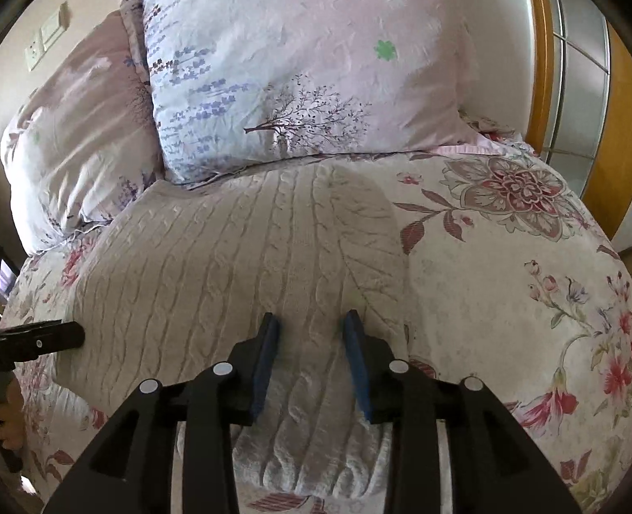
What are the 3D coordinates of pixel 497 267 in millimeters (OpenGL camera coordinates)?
(137, -8, -154)

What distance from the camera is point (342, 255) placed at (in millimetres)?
149

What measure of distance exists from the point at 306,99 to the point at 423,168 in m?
0.148

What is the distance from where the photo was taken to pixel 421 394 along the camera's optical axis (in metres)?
0.063

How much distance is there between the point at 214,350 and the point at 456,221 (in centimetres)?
20.4

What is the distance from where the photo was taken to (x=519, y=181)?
0.718ft

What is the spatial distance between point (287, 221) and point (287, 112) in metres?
0.154

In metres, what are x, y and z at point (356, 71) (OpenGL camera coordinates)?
(0.042, 0.185, -0.202)

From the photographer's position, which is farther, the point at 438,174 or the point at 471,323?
the point at 438,174

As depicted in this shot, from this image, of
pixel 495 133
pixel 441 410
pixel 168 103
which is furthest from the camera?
pixel 495 133

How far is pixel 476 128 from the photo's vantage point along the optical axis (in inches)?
11.71

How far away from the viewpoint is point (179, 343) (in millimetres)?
118

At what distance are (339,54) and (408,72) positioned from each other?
73 millimetres

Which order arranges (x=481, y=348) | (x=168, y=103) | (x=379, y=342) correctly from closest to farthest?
(x=379, y=342)
(x=481, y=348)
(x=168, y=103)

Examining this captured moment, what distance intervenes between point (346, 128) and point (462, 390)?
0.860ft

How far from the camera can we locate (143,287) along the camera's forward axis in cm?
13.9

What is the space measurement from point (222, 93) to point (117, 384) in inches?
11.19

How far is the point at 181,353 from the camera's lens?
0.114 m

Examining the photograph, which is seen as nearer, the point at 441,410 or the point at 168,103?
the point at 441,410

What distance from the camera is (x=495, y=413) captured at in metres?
0.049

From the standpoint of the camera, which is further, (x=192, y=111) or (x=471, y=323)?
(x=192, y=111)

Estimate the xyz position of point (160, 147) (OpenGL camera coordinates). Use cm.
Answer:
(-22.6, 16.2, -29.4)

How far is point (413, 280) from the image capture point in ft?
0.531
